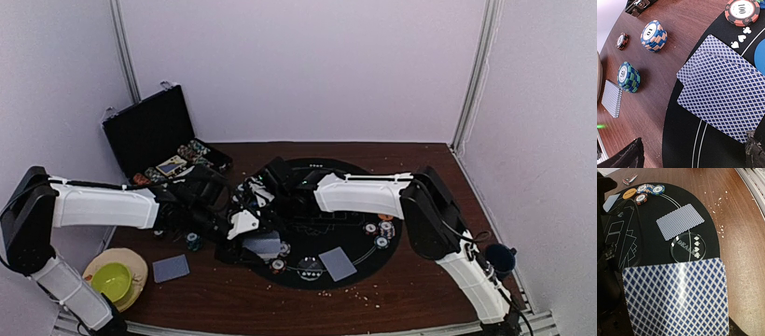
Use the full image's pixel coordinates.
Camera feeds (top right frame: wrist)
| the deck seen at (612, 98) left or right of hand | Left. |
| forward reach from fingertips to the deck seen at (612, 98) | 117 millimeters. |
